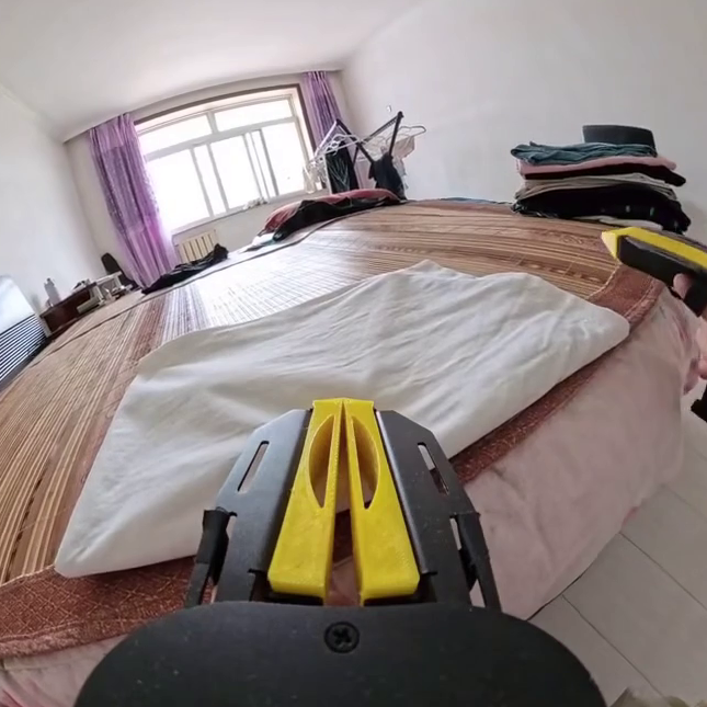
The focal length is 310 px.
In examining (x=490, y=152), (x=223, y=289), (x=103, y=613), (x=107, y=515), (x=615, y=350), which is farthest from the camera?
(x=490, y=152)

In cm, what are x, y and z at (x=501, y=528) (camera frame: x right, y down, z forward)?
(11.1, 12.4, 18.7)

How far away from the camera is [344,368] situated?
1.052 feet

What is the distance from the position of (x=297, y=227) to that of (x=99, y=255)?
444.2 centimetres

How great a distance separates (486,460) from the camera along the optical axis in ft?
0.72

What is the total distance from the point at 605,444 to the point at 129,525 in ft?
1.34

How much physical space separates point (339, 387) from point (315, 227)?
177.1 cm

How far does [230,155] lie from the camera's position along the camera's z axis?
4.80 metres

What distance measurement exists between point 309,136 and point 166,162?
101.45 inches

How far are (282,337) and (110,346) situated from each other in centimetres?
80.6

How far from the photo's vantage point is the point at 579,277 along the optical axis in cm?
45.8

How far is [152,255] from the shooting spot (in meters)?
4.49

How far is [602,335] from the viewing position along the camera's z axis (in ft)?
0.91

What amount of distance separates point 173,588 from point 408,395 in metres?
0.24

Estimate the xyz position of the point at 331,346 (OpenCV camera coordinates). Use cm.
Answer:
(-2.7, -0.8, 37.5)

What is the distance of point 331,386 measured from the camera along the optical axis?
0.29m

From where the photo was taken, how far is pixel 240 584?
0.05 meters

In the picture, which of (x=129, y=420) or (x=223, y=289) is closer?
(x=129, y=420)

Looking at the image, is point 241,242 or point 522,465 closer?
point 522,465

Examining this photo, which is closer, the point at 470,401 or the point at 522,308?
the point at 470,401

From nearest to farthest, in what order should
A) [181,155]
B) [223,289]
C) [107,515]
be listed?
[107,515] < [223,289] < [181,155]

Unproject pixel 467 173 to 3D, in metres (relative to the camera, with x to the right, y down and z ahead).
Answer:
(1.407, -2.271, 3.428)

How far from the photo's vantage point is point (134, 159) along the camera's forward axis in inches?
149.37
